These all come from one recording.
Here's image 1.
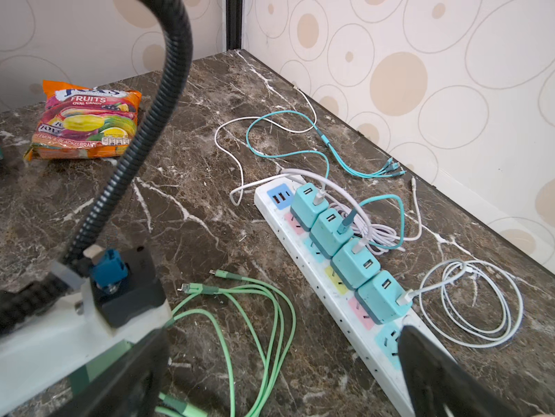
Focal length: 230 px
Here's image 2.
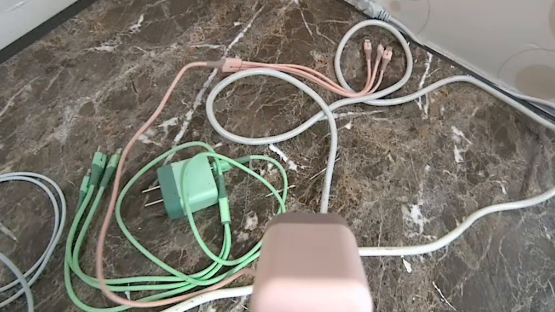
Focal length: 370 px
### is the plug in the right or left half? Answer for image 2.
left

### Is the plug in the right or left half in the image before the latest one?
right

